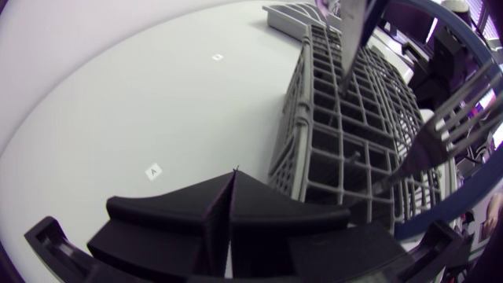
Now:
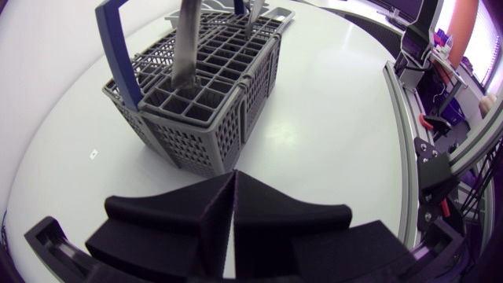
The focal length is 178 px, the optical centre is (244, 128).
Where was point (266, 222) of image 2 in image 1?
on the gripper
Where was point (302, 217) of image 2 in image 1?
on the gripper
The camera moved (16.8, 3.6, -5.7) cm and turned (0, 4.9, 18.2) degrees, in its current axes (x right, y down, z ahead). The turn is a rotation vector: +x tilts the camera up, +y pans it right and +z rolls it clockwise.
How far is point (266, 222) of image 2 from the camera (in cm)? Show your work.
Same point in image 1: it moves with the camera, so can't triangulate
Estimated depth: about 3.7 cm
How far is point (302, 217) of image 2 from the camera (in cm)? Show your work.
Same point in image 1: it moves with the camera, so can't triangulate
Estimated depth: about 3.7 cm
